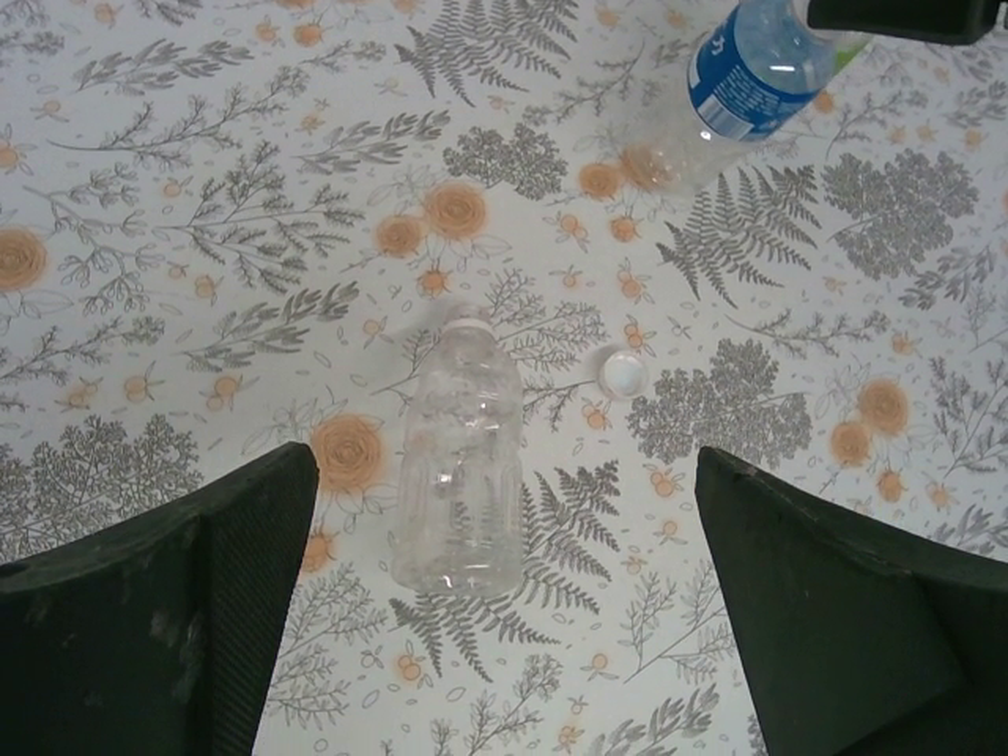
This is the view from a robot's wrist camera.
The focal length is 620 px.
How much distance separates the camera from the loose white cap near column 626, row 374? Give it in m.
Depth: 0.392 meters.
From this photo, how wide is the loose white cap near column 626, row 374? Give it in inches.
The loose white cap near column 626, row 374: about 1.3 inches.
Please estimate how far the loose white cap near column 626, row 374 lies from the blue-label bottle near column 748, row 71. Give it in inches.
roughly 7.1 inches
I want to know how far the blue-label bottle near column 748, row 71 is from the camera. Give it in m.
The depth is 0.318 meters.
